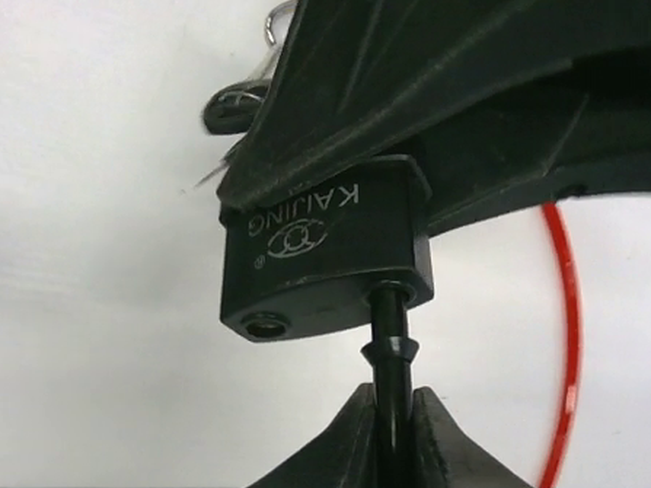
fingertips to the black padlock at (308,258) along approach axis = 0.6 inches
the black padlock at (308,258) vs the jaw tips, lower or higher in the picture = Higher
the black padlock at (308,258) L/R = Left
